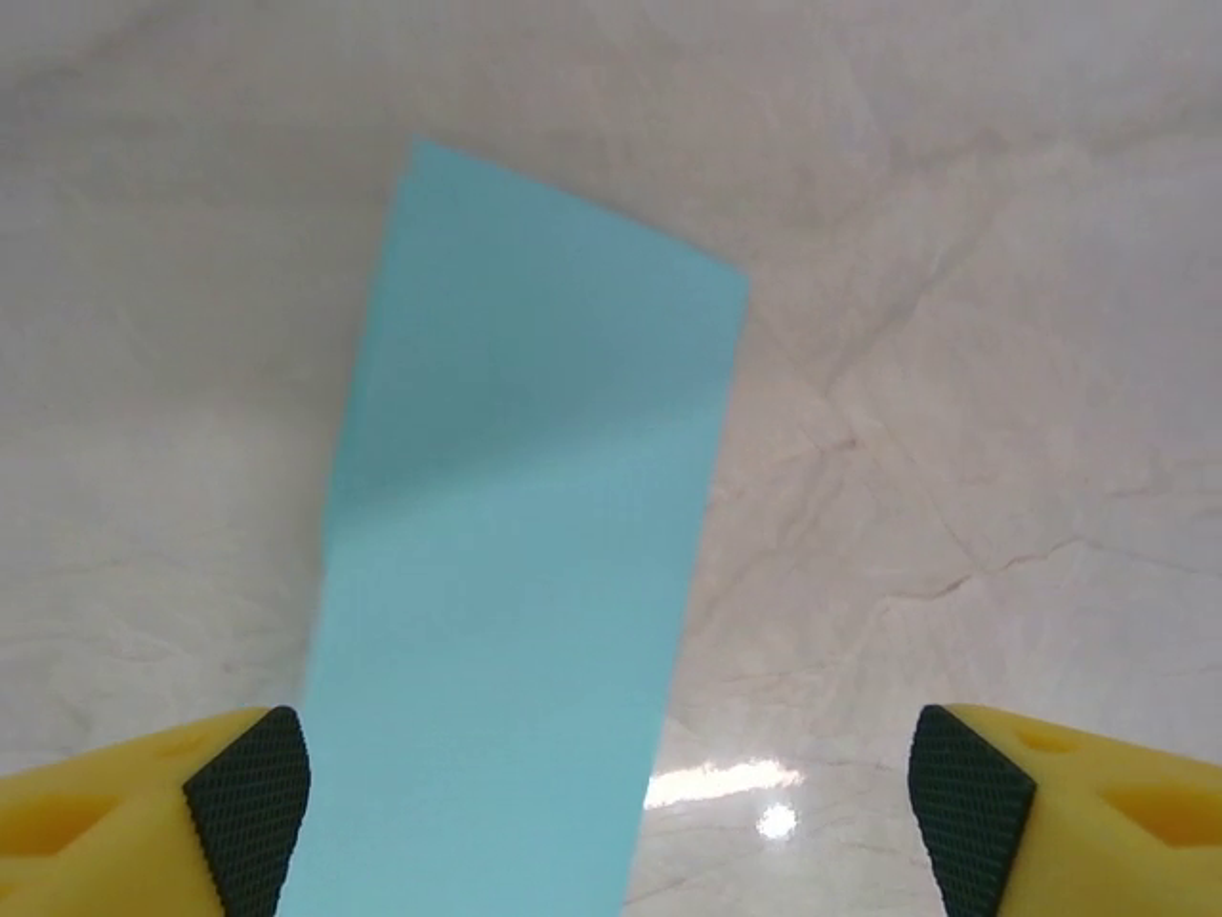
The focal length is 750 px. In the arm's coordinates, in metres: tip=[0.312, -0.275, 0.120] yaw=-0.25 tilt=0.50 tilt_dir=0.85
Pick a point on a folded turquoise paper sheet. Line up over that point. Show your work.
Folded turquoise paper sheet: at (518, 595)
Spot straight below the gripper: (507, 592)
Offset right in the picture ≈ 0.002 m
Offset up in the picture ≈ 0.000 m
Picture right, in the arm's axes = (cos(yaw), sin(yaw)) = (cos(-0.25), sin(-0.25)) = (0.969, -0.247)
Picture up, in the arm's axes = (-sin(yaw), cos(yaw)) = (0.247, 0.969)
Move = offset right × picture right + offset up × picture up = 0.002 × (0.969, -0.247) + 0.000 × (0.247, 0.969) = (0.002, 0.000) m
Goal = tip + move = (0.312, -0.275) + (0.002, 0.000) = (0.314, -0.275) m
Length of the move = √(0.002² + 0.000²) = 0.002 m
Already lined up (within 0.02 m)? 0.002 < 0.02, so yes
